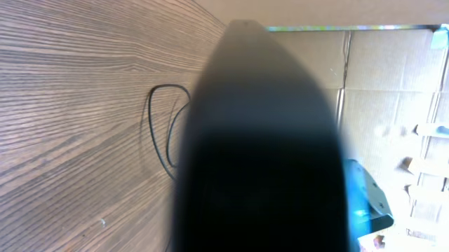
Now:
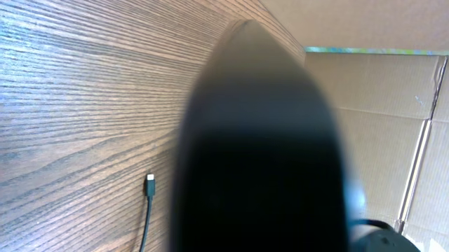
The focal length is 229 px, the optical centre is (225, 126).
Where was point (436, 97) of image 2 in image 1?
[345, 68]
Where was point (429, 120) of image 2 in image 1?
[342, 89]
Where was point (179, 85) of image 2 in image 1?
[69, 84]
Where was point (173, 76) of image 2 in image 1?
[57, 74]
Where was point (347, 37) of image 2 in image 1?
[266, 16]
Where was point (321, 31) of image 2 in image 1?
[240, 10]
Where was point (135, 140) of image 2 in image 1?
[10, 159]
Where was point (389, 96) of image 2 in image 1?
[309, 70]
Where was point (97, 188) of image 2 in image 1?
out of view
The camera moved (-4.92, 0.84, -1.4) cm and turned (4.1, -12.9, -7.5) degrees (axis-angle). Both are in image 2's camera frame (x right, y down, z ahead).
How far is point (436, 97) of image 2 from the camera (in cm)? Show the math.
In image 1: (345, 68)
Lens distortion: small
Without the rotation = (345, 68) rotated by (-4.1, 12.9, 7.5) degrees = (425, 99)
Shift in x = 425 - 436 = -11 px
Pixels from centre = 425 - 225 = 200 px
Depth = (focal length · move right - pixels from centre · move ahead) / shift = (229 · (-4.92) - 200 · (-1.4)) / (-11) = (-1126.68 - (-280)) / (-11) = -846.68 / (-11) = 77.0 cm
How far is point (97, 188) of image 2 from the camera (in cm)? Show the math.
In image 1: out of view, so can't triangulate
Depth by eye ≈ 23.2 cm
